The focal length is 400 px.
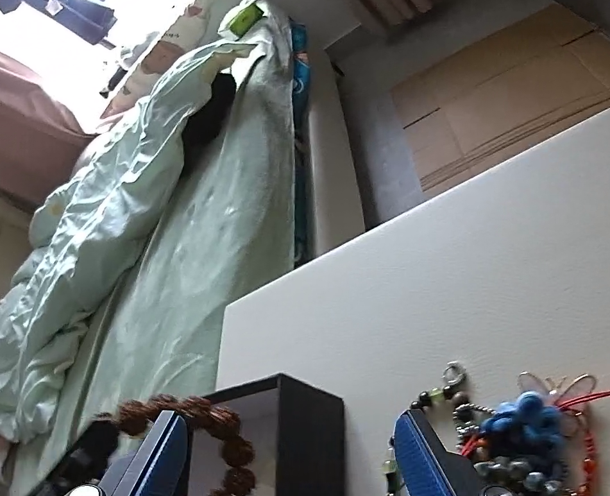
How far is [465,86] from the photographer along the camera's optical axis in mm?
985

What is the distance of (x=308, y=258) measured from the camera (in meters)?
0.611

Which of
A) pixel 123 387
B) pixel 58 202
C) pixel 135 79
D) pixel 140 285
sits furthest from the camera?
pixel 135 79

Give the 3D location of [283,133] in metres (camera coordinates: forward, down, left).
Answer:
(0.721, -0.215, 0.038)

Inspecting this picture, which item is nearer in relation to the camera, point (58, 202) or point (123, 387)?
point (123, 387)

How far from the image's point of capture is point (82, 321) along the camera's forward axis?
30.36 inches

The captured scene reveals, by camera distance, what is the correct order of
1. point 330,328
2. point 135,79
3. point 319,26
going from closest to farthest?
point 330,328, point 319,26, point 135,79

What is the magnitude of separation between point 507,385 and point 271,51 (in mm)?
958

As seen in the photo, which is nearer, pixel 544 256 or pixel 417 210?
pixel 544 256

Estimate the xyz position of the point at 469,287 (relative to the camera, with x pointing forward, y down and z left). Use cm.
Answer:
(21.7, 2.0, -9.6)

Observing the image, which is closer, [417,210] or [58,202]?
[417,210]

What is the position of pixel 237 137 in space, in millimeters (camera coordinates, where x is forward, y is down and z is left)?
(647, -189, 112)

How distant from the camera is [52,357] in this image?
2.498ft

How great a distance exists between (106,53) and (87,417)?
2.557 m

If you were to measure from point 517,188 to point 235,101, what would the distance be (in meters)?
0.635

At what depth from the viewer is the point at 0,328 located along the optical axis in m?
1.044

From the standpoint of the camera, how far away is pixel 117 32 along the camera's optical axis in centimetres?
217.1

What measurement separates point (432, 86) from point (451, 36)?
27.8cm

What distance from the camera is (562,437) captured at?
13.2 cm

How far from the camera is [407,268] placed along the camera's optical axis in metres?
0.256

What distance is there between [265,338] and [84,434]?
0.623ft

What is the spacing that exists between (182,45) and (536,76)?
135.0cm

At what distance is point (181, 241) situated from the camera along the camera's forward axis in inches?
22.28
